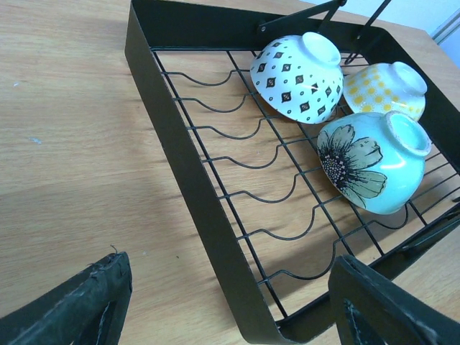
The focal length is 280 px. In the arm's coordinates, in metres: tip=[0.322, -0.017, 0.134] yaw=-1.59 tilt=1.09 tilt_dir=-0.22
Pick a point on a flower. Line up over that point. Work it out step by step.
Flower: at (347, 164)
Where the gripper would land: (163, 315)
Offset right in the image ≈ 0.149 m
Offset up in the image ≈ 0.136 m
Image right, in the arm's axes = (cos(yaw), sin(yaw)) = (cos(-1.59), sin(-1.59)) = (-0.019, -1.000)
Image up, in the arm's axes = (-sin(yaw), cos(yaw)) = (1.000, -0.019)
Move = offset right × image right + offset up × image up = 0.149 × (-0.019, -1.000) + 0.136 × (1.000, -0.019) = (0.133, -0.152) m
New position = tip + move = (0.322, -0.017) + (0.133, -0.152) = (0.455, -0.169) m
Distance to move = √(0.133² + (-0.152)²) = 0.202 m
Lined up before moving (within 0.02 m)? 0.202 ≥ 0.02, so no
